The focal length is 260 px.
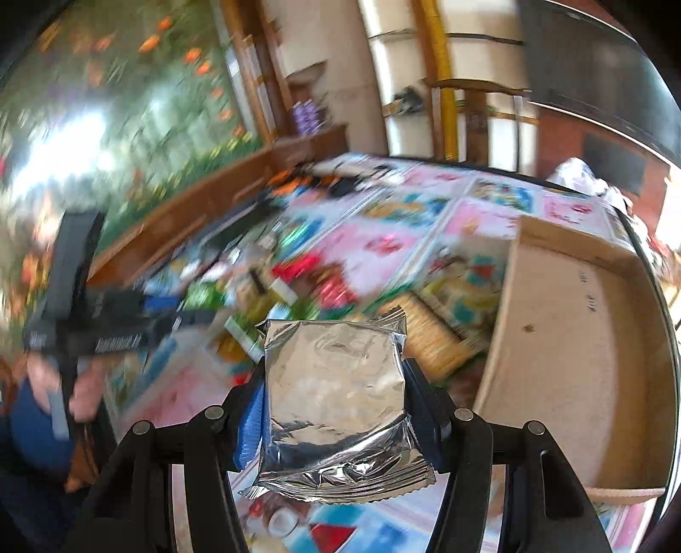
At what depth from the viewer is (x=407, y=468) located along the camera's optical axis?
0.251ft

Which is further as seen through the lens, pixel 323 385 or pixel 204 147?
pixel 204 147

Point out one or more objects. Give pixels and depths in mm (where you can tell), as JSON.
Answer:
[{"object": "foil pack", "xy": [337, 382], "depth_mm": 98}, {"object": "open box", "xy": [567, 362]}]

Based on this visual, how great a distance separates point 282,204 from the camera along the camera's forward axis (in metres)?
0.494

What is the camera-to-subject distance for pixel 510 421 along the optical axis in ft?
0.468

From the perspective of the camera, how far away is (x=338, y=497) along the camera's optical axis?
71 mm

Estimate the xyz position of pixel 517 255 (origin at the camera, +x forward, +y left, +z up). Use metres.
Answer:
(0.264, -0.224, 0.047)

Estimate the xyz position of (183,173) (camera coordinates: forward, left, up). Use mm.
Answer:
(999, 731, 575)

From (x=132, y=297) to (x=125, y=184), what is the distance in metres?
1.040

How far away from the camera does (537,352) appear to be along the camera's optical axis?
0.565 ft

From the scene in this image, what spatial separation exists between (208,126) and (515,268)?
145.3cm

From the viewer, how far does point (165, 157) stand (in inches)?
35.67

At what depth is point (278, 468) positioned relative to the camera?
77 millimetres

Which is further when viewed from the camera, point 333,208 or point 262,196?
point 262,196

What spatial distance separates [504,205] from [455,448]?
43.7 cm

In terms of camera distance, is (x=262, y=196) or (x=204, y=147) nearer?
(x=262, y=196)

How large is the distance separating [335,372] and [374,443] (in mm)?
32

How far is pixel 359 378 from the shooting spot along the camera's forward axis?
3.91 inches
